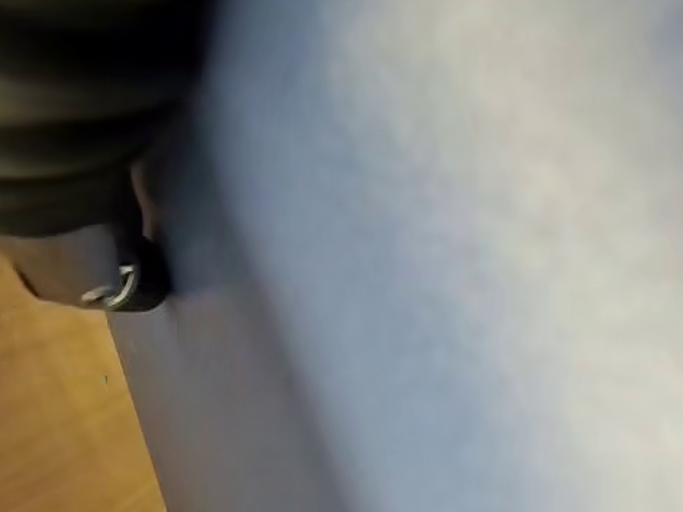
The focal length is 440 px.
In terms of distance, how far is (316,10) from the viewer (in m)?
0.065

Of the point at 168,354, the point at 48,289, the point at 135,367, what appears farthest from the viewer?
the point at 135,367

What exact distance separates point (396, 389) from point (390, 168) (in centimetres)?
3.4

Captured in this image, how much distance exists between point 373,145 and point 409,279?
0.020 meters

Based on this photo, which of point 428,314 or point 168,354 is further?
point 168,354

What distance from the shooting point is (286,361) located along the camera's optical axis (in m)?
0.094

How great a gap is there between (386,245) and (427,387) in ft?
0.072

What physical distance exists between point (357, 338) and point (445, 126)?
0.037 metres

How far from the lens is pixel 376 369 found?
0.074 meters

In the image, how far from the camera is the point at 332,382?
0.083 m

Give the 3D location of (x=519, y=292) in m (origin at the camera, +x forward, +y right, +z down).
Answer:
(0.059, 0.025, 0.005)

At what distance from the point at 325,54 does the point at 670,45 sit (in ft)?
0.140

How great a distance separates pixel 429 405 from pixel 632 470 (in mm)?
27

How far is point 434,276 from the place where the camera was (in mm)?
60

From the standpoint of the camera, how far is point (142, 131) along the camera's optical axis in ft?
0.247

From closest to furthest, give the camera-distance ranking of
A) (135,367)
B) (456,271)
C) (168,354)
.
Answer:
(456,271), (168,354), (135,367)

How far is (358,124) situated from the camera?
0.065 m

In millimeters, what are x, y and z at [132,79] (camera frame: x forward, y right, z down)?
(66, -29, -25)

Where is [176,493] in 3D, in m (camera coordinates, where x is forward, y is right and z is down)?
(0.157, -0.058, 0.084)

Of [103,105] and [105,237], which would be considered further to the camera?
[105,237]

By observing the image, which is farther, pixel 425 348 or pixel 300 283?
pixel 300 283

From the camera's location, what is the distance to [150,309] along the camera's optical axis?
0.390ft

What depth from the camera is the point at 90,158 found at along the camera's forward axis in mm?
71
